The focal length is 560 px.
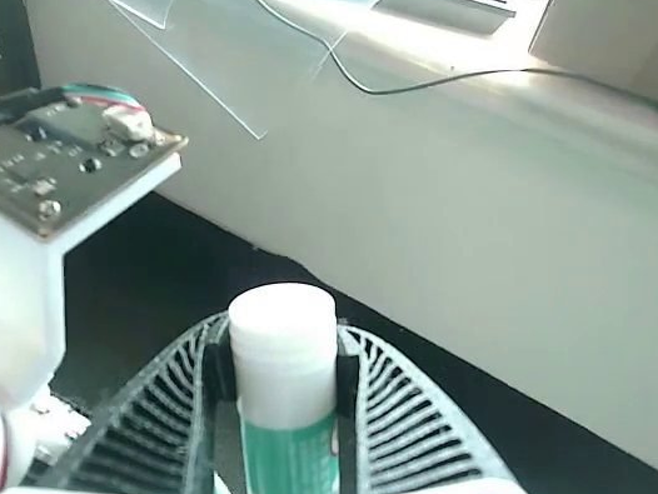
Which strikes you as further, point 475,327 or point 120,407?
point 475,327

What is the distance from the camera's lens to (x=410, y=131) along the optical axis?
0.42 m

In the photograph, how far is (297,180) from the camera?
504mm

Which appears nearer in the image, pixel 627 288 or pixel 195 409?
pixel 195 409

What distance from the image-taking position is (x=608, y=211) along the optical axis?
37.1cm

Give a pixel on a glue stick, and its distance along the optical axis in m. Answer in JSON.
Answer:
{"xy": [280, 360], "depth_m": 0.117}

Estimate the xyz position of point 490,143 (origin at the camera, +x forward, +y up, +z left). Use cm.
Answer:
(38.8, 7.1, -11.1)

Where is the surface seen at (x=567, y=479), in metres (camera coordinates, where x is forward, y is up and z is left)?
(0.446, -0.182, -0.187)

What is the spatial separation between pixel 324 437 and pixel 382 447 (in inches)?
1.42

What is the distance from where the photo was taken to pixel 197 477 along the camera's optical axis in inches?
3.49

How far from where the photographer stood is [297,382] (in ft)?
0.39

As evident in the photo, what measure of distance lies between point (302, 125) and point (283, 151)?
1.43 inches

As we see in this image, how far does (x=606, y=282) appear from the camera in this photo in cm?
39.8

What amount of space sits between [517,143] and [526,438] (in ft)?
0.81

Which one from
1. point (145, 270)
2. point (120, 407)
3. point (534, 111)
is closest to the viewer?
point (120, 407)

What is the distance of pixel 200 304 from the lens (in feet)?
1.73

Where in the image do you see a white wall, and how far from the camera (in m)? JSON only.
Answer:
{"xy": [470, 221], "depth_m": 0.429}

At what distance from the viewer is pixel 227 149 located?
536 millimetres

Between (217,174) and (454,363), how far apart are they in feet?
0.96
